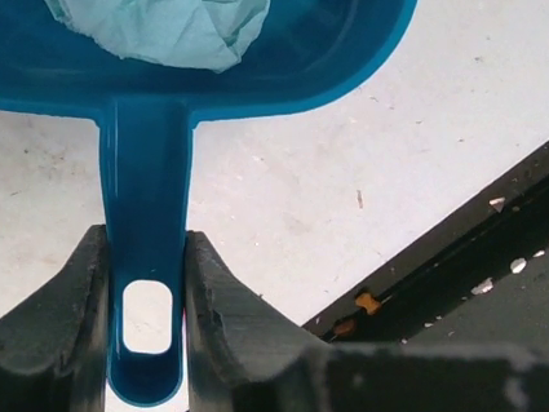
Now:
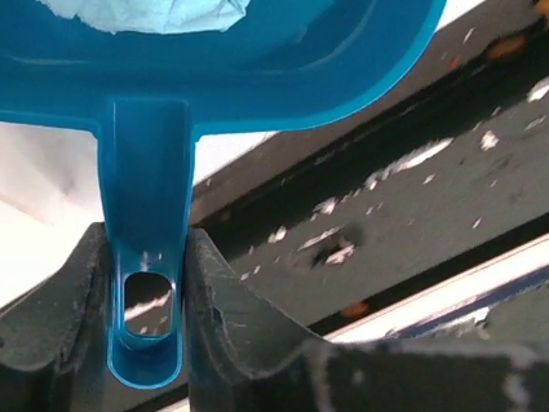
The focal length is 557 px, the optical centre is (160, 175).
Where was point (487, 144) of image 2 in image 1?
hidden
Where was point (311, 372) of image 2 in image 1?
on the gripper
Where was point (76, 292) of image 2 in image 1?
on the gripper
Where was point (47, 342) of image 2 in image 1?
on the gripper
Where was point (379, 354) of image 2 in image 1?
on the gripper
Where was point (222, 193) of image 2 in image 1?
out of view
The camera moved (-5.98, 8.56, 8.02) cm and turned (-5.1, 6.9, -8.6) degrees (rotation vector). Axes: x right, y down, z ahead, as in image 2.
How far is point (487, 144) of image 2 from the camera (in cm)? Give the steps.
In image 1: hidden, so can't triangulate
Estimated depth ≈ 15.4 cm
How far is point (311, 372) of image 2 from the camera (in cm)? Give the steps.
In image 1: it moves with the camera, so can't triangulate
Estimated depth ≈ 3.6 cm
